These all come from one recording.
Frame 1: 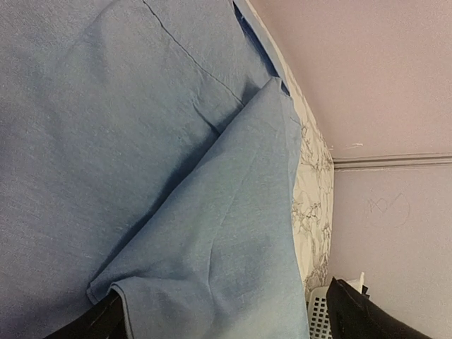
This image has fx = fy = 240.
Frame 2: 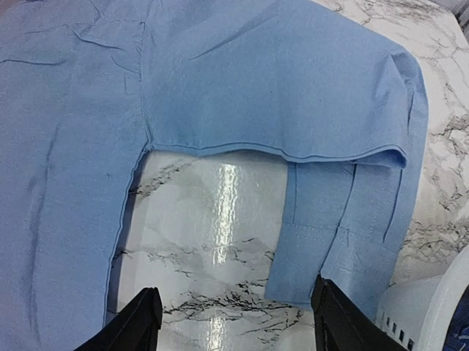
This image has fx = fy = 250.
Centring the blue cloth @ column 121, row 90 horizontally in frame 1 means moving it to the right.
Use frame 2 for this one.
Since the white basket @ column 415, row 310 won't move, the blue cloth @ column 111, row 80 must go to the right in the image to meet it.
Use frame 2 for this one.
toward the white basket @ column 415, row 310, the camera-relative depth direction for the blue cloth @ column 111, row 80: closer
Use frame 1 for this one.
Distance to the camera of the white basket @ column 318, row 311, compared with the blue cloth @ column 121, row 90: farther.
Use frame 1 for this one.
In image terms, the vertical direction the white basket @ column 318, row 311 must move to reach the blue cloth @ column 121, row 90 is up.
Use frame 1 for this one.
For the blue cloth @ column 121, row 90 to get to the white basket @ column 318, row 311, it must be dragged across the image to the right.
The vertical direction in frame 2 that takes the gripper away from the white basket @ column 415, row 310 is up.
